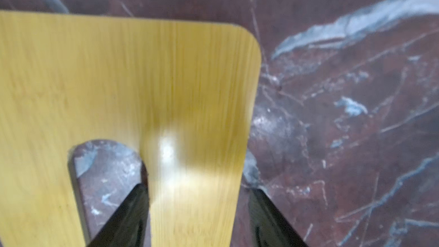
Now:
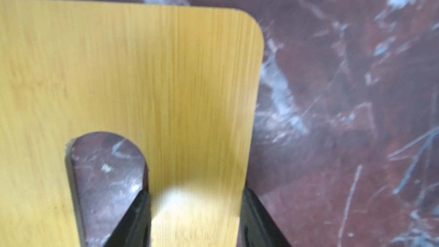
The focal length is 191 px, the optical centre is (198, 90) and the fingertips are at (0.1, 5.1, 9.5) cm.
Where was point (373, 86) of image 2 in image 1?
[328, 169]
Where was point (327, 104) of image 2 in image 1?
[288, 179]
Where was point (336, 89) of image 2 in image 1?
[297, 169]
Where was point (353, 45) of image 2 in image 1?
[313, 138]
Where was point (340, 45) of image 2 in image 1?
[303, 138]
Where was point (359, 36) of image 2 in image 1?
[319, 133]
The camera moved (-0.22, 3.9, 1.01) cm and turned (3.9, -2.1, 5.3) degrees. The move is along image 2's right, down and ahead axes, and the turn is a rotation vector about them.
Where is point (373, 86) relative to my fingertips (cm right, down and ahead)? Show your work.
Same point in image 1: (328, 169)
Lens distortion: small, but non-square pixels can throw off triangulation
Depth: about 8.2 cm
Right of the camera = (x - centre x) * depth / focal length = (373 - 198) * 8.2 / 191 = 7.5 cm
Down from the camera = (y - centre y) * depth / focal length = (86 - 90) * 8.2 / 191 = -0.2 cm
Offset = (right, down, depth) - fingertips = (7.5, -0.2, 8.2) - (0.1, 5.1, 9.5) = (7.4, -5.3, -1.3) cm
Would the fingertips close on that exact spot? no
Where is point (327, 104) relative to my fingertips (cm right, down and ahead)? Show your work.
Same point in image 1: (288, 179)
Lens distortion: small
With the camera's turn undone = (288, 179) rotated by (-3.9, 2.1, -5.3) degrees = (309, 188)
Parallax in y = 188 - 104 = 84 px
Pixels from centre = 188 - 90 = 98 px
Depth = (focal length * move down - pixels from centre * move ahead) / parallax = (191 * 3.9 - 98 * 1.01) / 84 = (744.9 - 98.98) / 84 = 645.92 / 84 = 7.7 cm
Right of the camera = (x - centre x) * depth / focal length = (327 - 198) * 7.7 / 191 = 5.2 cm
Down from the camera = (y - centre y) * depth / focal length = (104 - 90) * 7.7 / 191 = 0.6 cm
Offset = (right, down, depth) - fingertips = (5.2, 0.6, 7.7) - (0.1, 5.1, 9.5) = (5.1, -4.5, -1.8) cm
Would the fingertips close on that exact spot? no
